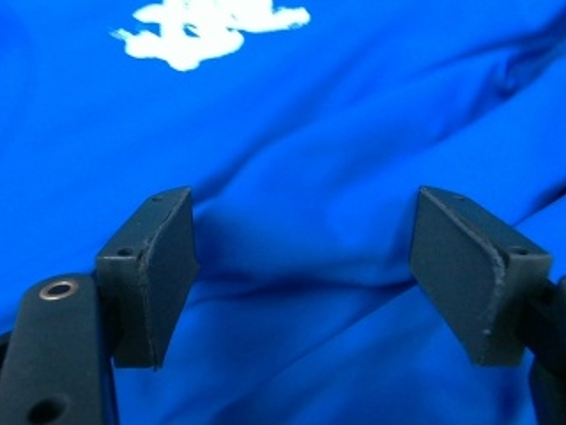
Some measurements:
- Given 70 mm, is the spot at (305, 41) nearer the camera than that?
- No
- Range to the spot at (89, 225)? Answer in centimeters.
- The spot at (89, 225) sits about 12.8 cm away.
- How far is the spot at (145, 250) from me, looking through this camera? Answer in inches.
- It's 2.9 in away.
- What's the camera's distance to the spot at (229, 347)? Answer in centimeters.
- Around 10.5 cm.
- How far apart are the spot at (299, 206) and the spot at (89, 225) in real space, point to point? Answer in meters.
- Looks like 0.072 m.
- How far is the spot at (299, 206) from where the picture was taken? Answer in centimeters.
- Looks like 11.6 cm.
